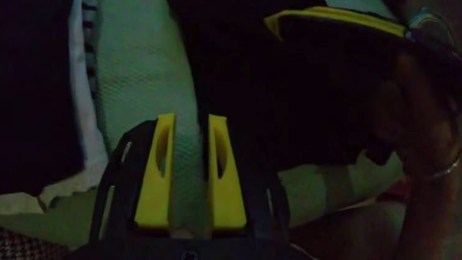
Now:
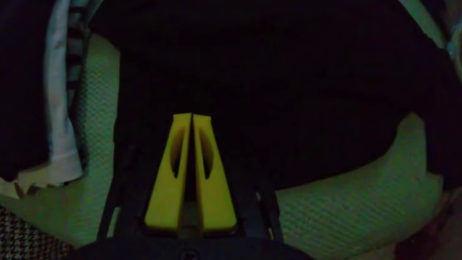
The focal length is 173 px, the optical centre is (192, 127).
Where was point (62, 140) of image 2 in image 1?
[95, 147]
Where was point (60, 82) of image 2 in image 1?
[86, 94]
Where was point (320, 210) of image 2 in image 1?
[303, 174]
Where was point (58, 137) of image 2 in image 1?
[90, 144]
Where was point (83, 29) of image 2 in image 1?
[92, 43]
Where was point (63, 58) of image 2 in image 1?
[85, 72]
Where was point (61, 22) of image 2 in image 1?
[79, 37]
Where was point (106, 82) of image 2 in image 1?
[123, 92]
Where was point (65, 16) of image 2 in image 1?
[81, 31]
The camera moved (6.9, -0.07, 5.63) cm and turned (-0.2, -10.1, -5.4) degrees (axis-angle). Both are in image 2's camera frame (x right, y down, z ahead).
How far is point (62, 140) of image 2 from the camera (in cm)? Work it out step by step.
Same point in image 1: (95, 147)
Lens distortion: too large to triangulate
Estimated depth: about 18.6 cm
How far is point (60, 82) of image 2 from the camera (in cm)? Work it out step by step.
Same point in image 1: (86, 94)
Lens distortion: too large to triangulate
Estimated depth: about 18.5 cm
